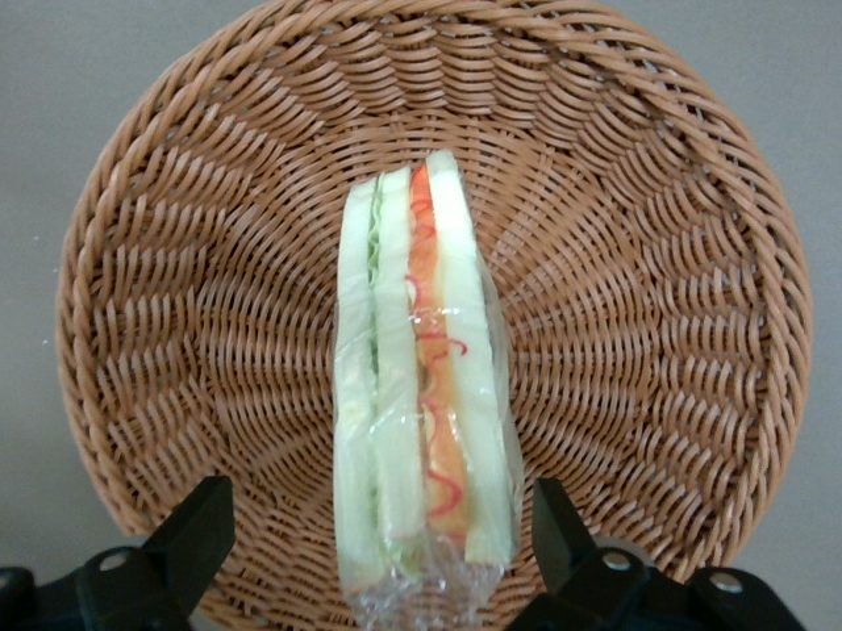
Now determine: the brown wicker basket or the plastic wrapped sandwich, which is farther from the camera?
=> brown wicker basket
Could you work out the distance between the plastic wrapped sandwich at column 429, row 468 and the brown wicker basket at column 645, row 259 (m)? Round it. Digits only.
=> 0.15
